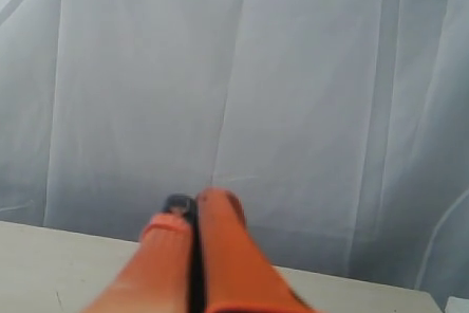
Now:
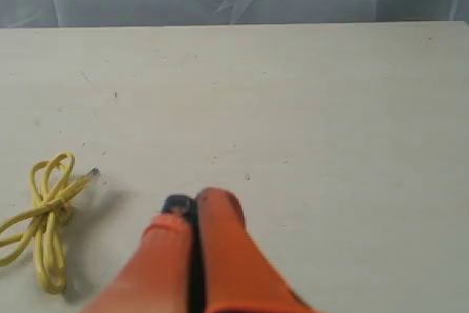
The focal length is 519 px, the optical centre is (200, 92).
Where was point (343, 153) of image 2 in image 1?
out of view
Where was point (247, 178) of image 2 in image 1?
out of view
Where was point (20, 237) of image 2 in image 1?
out of view
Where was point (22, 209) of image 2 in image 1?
out of view
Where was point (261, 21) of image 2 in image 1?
hidden
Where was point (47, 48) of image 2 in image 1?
[28, 252]
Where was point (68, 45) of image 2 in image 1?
[49, 253]
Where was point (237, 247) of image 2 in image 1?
on the gripper
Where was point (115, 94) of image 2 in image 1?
out of view
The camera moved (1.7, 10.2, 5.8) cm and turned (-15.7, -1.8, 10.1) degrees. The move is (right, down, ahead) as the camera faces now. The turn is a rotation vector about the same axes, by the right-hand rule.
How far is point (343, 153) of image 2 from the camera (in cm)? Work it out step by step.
In image 1: out of view, so can't triangulate
Depth ≈ 44.8 cm
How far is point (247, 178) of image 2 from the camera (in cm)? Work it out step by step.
In image 1: out of view, so can't triangulate
Depth ≈ 42.3 cm
